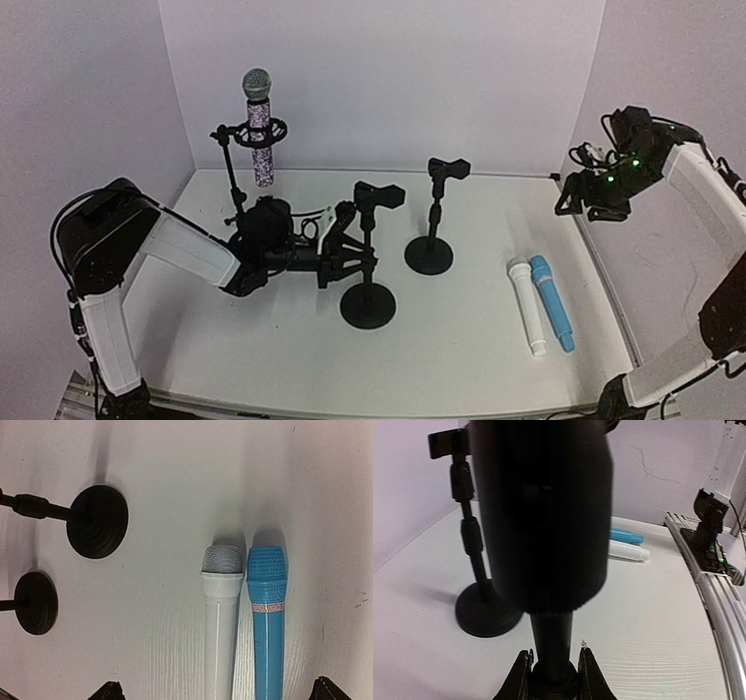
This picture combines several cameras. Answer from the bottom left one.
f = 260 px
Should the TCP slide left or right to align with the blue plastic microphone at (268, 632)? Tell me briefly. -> It's right for the blue plastic microphone at (268, 632).
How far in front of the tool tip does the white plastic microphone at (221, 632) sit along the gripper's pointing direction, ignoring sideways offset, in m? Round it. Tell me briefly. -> The white plastic microphone at (221, 632): 0.17 metres.
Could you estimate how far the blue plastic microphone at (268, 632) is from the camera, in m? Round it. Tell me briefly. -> 0.28 metres, roughly.
